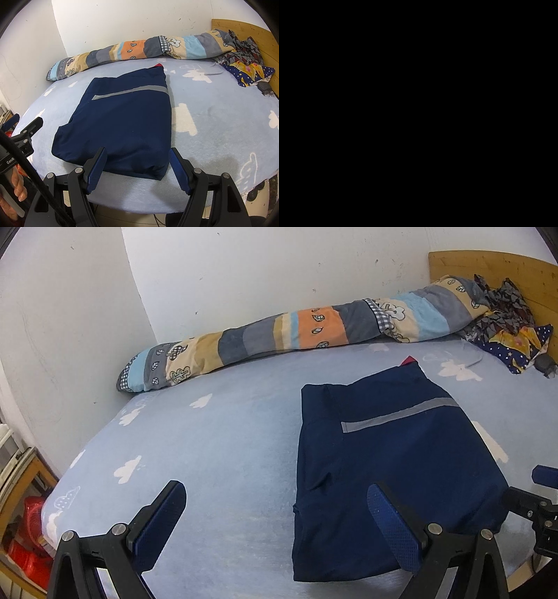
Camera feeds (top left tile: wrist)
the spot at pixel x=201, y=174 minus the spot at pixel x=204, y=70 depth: -36.8 centimeters
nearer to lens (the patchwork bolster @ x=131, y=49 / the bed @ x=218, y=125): The bed
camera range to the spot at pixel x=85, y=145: 20.5 centimeters
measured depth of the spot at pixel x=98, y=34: 94.1 centimeters
